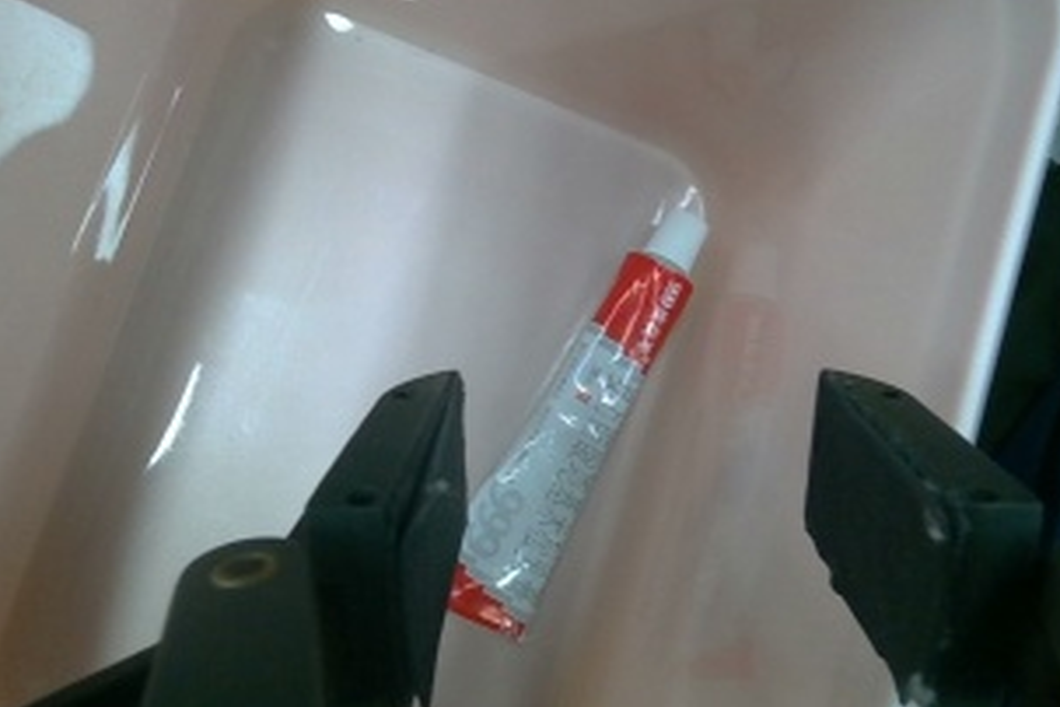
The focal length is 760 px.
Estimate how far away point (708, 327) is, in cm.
21.8
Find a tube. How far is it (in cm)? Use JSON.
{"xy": [533, 495], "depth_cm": 20.8}
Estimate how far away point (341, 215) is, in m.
0.21
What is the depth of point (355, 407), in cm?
20.7
